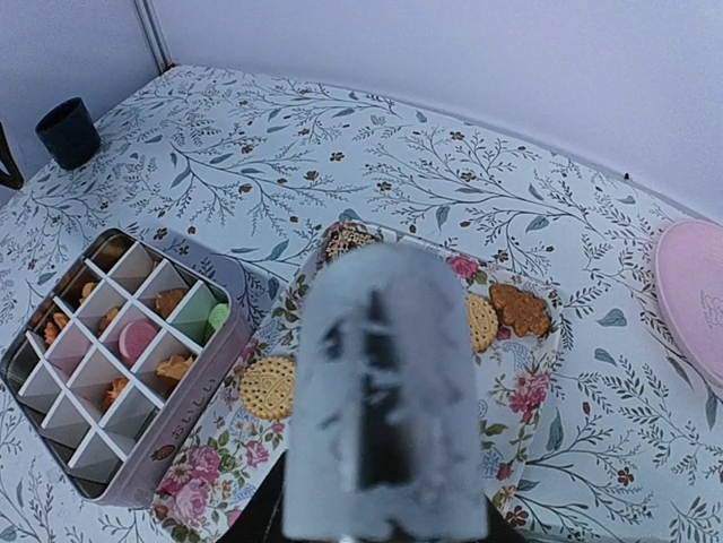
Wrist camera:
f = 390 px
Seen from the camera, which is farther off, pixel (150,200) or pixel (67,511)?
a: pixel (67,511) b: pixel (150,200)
b: pixel (150,200)
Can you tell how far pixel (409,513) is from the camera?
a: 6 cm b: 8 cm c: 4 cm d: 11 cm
a: 6 cm
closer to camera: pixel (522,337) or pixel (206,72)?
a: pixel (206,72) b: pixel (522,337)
b: pixel (522,337)
